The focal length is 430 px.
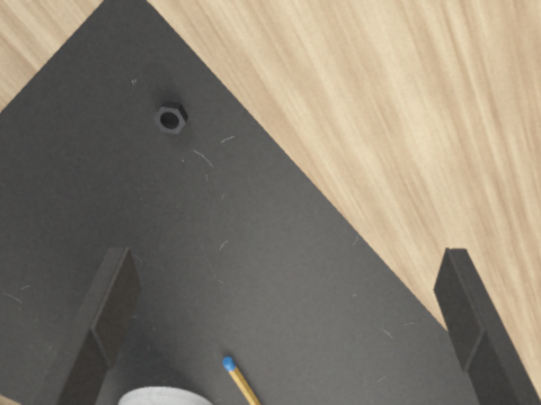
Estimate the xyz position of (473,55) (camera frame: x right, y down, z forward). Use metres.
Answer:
(0.086, -0.062, 0.179)

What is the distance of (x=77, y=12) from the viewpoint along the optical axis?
0.582 feet

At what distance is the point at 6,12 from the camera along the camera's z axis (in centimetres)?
17.9

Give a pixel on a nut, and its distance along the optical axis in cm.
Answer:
(167, 124), 20.3 cm

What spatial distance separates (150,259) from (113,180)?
0.196 ft

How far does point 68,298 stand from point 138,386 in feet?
0.377

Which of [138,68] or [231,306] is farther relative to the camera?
[231,306]

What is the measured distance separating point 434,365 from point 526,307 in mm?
83

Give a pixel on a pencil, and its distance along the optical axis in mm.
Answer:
(240, 380), 335 mm

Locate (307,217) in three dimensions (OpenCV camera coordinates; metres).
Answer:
(0.021, 0.009, 0.238)

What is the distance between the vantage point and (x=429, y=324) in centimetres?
29.2

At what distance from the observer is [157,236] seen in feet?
0.829

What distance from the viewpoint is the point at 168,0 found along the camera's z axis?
0.566ft

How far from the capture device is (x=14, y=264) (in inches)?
10.78

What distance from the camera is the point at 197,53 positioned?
0.607 ft

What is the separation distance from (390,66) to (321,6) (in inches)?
1.56

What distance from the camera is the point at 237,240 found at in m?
0.251

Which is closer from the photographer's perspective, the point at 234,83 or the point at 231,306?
the point at 234,83
